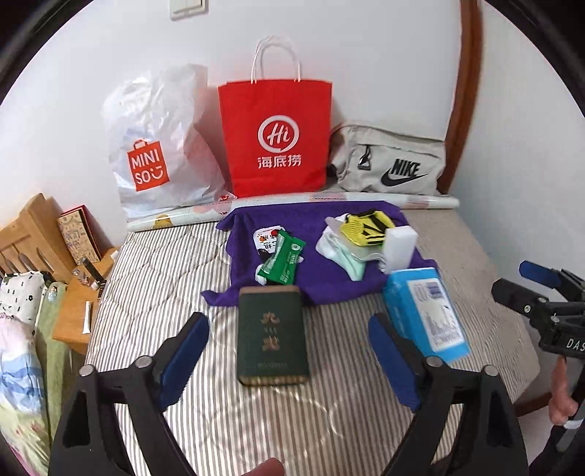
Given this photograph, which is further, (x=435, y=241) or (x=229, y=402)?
(x=435, y=241)

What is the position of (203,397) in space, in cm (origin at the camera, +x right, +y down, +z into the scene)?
(-11.3, 18.9, 23.7)

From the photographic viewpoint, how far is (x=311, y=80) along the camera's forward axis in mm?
349

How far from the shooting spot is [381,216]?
39.6 cm

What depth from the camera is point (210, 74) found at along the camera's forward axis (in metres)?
0.371

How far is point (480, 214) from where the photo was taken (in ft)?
1.746

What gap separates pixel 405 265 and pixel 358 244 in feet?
0.316

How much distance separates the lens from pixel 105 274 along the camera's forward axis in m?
0.571

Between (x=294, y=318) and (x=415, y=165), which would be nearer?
(x=294, y=318)

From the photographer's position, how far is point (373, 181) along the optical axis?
496 mm

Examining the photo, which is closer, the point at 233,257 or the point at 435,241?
the point at 233,257

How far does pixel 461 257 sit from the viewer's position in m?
0.413

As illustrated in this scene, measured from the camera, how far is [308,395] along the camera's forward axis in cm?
24.6

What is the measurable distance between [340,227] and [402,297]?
16.0cm

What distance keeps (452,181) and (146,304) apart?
0.971 m

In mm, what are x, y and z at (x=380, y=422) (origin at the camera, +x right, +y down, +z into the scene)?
(120, 219, 214)

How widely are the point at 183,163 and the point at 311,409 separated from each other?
458 mm

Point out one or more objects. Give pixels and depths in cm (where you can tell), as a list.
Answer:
- grey Nike bag [391,164]: 47.0 cm
- red paper bag [276,135]: 42.1 cm
- dark green box [272,336]: 24.0 cm
- green packet [281,262]: 36.0 cm
- white plastic bag [157,146]: 33.5 cm
- yellow-and-black mesh pouch [365,225]
